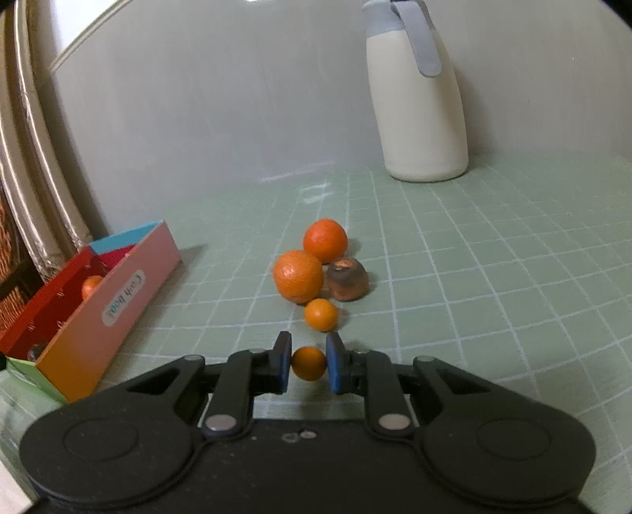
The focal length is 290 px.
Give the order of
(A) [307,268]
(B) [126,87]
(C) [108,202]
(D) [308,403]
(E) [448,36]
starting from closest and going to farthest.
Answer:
(D) [308,403]
(A) [307,268]
(E) [448,36]
(B) [126,87]
(C) [108,202]

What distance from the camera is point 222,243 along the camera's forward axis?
14.20 inches

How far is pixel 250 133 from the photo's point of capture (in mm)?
484

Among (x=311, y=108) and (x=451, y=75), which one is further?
(x=311, y=108)

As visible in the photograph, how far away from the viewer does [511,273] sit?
0.179 metres

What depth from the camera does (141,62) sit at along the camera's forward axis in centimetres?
41.8

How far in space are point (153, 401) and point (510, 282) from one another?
0.214 metres

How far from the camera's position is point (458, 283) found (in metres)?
0.190

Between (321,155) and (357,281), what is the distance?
356 mm

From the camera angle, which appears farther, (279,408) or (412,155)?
(412,155)

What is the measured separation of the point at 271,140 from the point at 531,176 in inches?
16.77

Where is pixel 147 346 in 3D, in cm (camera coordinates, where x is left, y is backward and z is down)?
(13.6, -21.8, 6.6)

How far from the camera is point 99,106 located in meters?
0.479

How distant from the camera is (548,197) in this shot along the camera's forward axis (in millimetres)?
249

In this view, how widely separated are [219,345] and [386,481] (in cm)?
18.0

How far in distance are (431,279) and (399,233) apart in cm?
7.9

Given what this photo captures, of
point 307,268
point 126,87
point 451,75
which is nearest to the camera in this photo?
point 307,268

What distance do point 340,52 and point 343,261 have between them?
38.9 centimetres

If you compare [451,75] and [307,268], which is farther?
[451,75]

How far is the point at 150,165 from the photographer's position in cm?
54.8

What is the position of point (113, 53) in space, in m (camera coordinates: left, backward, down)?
(0.426, -0.404, -0.473)

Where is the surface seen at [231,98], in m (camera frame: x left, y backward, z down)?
(0.137, -0.452, -0.305)

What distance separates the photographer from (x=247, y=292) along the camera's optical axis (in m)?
0.250
